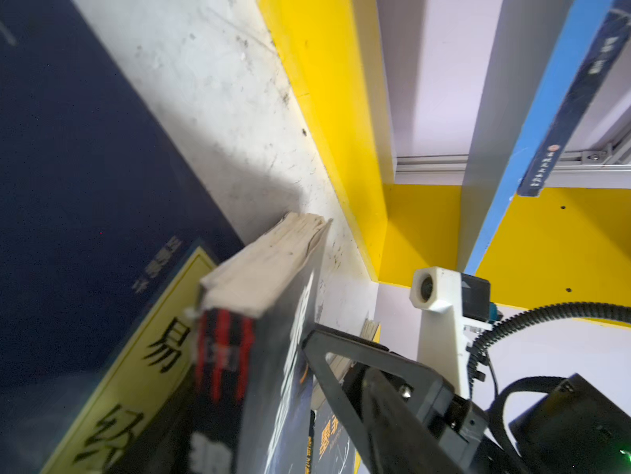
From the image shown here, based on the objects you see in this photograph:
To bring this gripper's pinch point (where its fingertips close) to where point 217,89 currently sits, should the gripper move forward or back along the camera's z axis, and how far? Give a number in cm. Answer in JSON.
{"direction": "forward", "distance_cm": 1.9}

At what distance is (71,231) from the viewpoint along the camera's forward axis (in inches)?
2.34

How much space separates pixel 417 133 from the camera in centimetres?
63.5

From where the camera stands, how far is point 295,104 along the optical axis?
0.181m

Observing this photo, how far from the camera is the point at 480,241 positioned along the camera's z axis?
293mm

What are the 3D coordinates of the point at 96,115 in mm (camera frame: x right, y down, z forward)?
(-56, -29, 62)

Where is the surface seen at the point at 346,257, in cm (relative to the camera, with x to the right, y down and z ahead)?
(3.7, 2.4, 34.0)

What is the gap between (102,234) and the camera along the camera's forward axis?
0.216 ft

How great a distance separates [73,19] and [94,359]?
0.263 ft

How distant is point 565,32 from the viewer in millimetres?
125

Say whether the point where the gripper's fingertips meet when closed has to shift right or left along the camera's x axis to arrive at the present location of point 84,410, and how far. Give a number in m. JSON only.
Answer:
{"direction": "left", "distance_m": 0.051}

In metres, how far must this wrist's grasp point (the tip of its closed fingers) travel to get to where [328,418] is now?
0.219

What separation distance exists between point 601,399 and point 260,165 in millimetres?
243

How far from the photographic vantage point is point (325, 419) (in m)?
0.269

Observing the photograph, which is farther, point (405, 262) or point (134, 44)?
point (405, 262)

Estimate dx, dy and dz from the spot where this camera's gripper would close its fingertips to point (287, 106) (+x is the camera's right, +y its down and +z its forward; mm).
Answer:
(-8, -129, 77)

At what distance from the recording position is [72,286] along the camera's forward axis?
0.061 meters

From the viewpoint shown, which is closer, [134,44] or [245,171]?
[134,44]

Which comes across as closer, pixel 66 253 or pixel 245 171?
pixel 66 253

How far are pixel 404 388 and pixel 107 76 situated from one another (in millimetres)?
198

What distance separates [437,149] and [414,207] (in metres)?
0.215

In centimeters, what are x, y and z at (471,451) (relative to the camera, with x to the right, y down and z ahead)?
(8.6, 11.1, 16.0)

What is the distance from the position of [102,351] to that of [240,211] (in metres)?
0.083

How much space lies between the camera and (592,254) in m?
0.435

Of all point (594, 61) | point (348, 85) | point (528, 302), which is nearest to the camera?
point (594, 61)

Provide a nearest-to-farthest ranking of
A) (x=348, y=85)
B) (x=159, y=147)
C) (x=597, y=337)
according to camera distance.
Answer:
(x=159, y=147) → (x=348, y=85) → (x=597, y=337)

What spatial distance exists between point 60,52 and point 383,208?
1.492 feet
